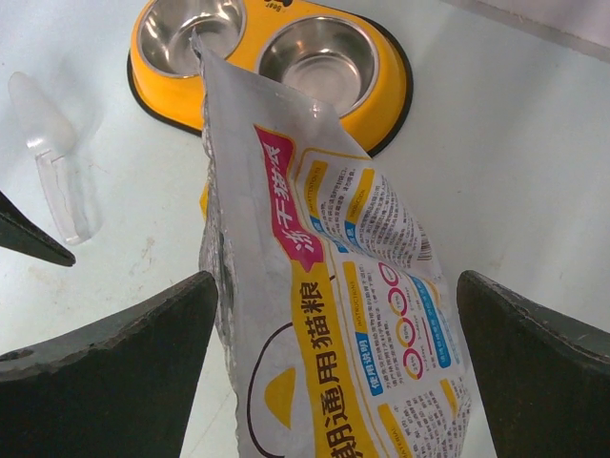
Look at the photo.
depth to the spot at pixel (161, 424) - 4.3 inches
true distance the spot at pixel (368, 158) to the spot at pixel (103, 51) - 19.5 inches
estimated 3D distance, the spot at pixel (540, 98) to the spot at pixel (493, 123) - 2.4 inches
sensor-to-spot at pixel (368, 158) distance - 10.0 inches
